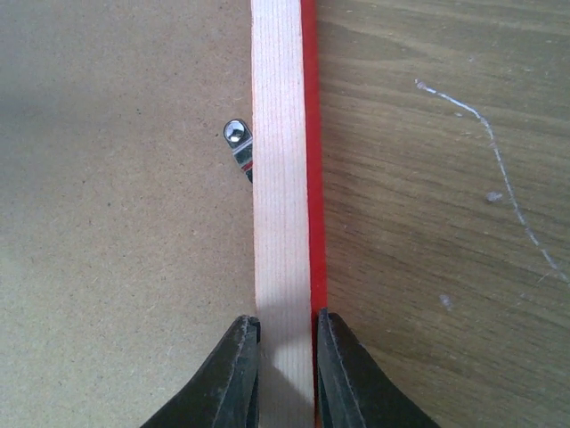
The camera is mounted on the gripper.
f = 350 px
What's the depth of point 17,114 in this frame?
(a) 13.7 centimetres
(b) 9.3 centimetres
a
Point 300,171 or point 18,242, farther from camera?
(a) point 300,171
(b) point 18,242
b
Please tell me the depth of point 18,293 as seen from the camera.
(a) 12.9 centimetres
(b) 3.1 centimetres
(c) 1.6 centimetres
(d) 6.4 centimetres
a
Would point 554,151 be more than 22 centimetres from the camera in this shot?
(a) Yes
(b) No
b
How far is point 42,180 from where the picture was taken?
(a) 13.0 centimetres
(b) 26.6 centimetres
a
